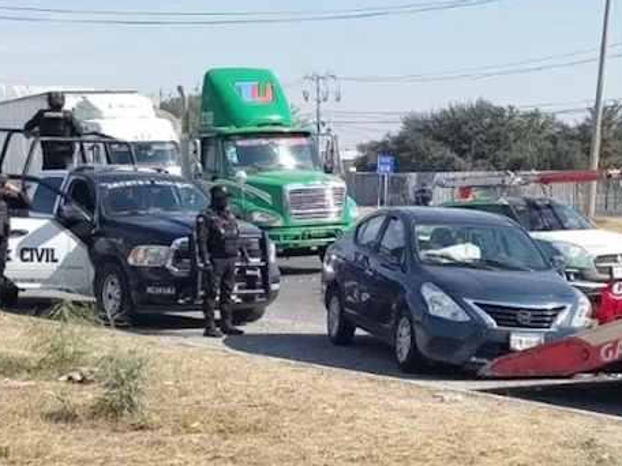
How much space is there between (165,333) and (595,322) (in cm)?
527

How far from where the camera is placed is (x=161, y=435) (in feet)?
32.9

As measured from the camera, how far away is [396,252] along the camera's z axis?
15.5 meters

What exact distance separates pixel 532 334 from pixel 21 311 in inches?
333

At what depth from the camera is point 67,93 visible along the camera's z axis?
111 ft

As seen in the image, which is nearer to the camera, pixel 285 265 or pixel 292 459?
pixel 292 459

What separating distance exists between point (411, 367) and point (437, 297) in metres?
0.73

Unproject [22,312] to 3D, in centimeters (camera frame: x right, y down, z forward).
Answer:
(-350, 97, 2023)

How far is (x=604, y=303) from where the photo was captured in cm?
1449

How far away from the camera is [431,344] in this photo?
46.8ft

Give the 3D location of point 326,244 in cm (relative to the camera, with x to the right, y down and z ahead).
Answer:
(28, 21, 2927)

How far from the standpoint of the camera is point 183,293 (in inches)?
720

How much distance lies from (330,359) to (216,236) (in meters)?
2.17

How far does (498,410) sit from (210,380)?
88.2 inches

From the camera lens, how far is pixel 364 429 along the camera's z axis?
10.2 meters

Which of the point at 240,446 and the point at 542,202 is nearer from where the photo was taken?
the point at 240,446

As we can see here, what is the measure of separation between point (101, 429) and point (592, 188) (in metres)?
42.4

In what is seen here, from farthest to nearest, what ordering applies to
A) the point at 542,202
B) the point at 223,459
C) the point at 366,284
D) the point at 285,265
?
the point at 285,265
the point at 542,202
the point at 366,284
the point at 223,459

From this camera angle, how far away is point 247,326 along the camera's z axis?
1920 centimetres

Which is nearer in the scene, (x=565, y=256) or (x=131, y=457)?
(x=131, y=457)

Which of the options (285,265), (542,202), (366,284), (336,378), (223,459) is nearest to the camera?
(223,459)

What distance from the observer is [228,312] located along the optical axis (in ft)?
60.1

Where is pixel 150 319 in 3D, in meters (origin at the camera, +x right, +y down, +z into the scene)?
(-1.90, 1.03, 19.79)
